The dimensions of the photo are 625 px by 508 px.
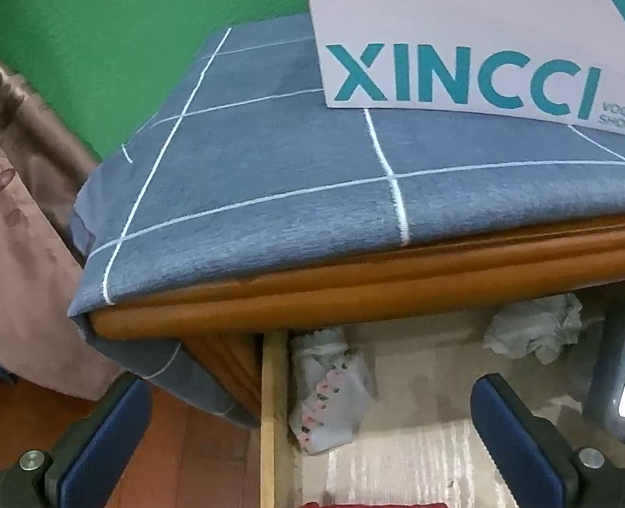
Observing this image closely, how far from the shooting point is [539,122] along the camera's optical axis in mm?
188

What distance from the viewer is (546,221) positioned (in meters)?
0.134

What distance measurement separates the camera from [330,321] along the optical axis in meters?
0.159

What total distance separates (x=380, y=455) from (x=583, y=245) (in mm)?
240

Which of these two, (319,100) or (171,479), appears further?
(171,479)

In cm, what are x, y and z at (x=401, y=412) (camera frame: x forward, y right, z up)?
(30.9, 7.8, -13.9)

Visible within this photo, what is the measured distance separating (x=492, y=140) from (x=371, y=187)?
0.081 meters

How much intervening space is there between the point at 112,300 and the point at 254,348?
0.161 meters

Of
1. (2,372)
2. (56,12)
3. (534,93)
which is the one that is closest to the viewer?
(534,93)

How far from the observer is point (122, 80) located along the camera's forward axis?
1.564 feet

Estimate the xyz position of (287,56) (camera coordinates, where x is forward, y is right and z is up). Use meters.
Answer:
(0.295, -0.021, 0.168)

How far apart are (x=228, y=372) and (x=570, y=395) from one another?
0.312m

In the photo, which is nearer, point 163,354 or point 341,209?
point 341,209

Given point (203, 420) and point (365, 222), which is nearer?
point (365, 222)

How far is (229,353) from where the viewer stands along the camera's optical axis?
0.846 ft

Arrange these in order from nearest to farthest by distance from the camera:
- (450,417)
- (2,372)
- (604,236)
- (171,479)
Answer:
1. (604,236)
2. (450,417)
3. (171,479)
4. (2,372)

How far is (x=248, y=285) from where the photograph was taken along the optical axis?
15.0cm

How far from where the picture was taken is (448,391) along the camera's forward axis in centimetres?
31.4

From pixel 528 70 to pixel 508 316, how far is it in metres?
0.222

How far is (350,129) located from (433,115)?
5.0 centimetres

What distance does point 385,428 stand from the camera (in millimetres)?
303

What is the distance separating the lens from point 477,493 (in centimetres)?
25.0

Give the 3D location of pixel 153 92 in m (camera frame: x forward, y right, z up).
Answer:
(0.493, -0.234, 0.239)
